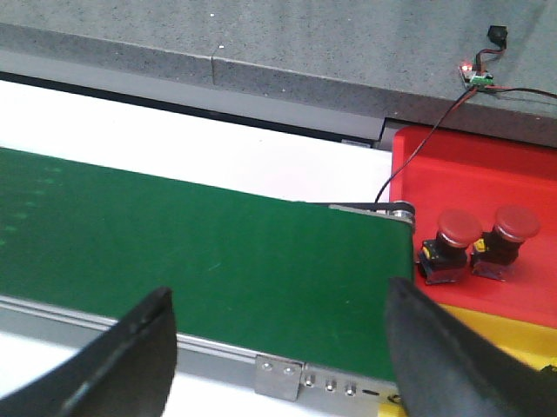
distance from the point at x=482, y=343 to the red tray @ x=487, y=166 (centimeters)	52.1
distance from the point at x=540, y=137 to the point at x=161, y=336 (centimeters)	52.3
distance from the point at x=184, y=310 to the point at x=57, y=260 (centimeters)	11.3
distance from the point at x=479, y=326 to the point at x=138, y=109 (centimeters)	48.7
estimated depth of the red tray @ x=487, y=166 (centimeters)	54.3
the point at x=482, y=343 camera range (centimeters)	7.9
